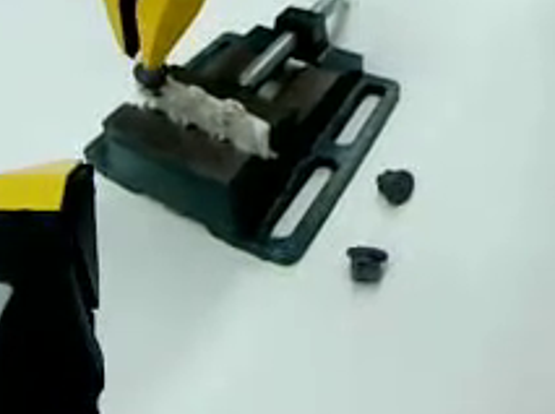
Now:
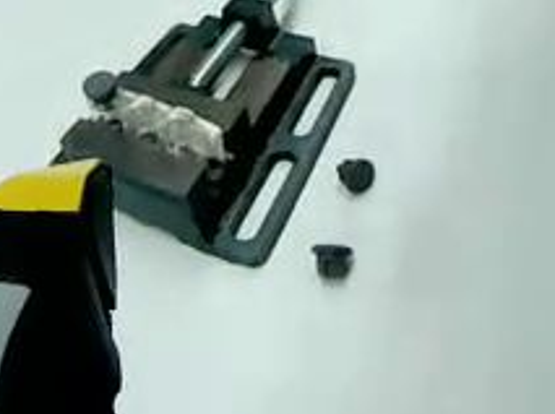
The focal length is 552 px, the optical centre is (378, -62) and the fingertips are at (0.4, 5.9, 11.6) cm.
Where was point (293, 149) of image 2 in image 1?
[334, 157]
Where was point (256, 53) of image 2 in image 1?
[304, 64]
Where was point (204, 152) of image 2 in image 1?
[247, 148]
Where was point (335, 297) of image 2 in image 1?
[367, 299]
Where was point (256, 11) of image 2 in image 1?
[309, 23]
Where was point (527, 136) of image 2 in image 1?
out of view
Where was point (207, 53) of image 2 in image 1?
[256, 57]
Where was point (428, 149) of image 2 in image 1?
[468, 168]
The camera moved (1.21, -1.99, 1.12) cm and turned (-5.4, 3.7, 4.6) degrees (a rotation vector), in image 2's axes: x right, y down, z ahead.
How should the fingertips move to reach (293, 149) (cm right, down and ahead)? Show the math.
Same point in image 1: (334, 157)
Lens distortion: large, but it has little effect on this depth
With the camera's turn undone = (334, 157) rotated by (5.4, -3.7, -4.6) degrees = (315, 104)
Parallax in y = 104 - 149 = -45 px
Pixels from centre = 104 - (-62) = 166 px
Depth = (focal length · move down - pixels from centre · move ahead) / parallax = (552 · (-1.99) - 166 · 1.12) / (-45) = (-1098.48 - 185.92) / (-45) = -1284.4 / (-45) = 28.5 cm
Right of the camera ≈ -4.7 cm
Down from the camera ≈ 11.6 cm
Offset = (right, down, depth) - fingertips = (-4.7, 11.6, 28.5) - (0.4, 5.9, 11.6) = (-5.1, 5.7, 16.9) cm
If I closed now, would that point be between the fingertips? no
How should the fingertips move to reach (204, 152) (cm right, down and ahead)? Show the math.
Same point in image 1: (247, 148)
Lens distortion: too large to triangulate
Estimated depth ≈ 23.7 cm
Right of the camera ≈ -8.2 cm
Down from the camera ≈ 10.1 cm
Offset = (right, down, depth) - fingertips = (-8.2, 10.1, 23.7) - (0.4, 5.9, 11.6) = (-8.6, 4.2, 12.1) cm
If I closed now, would that point be between the fingertips? no
